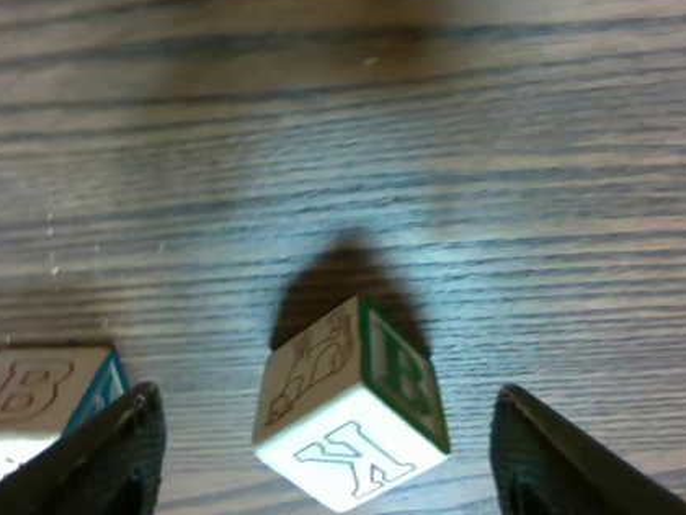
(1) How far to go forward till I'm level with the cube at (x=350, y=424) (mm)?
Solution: 6
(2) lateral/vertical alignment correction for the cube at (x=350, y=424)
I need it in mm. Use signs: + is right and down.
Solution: (+5, +9)
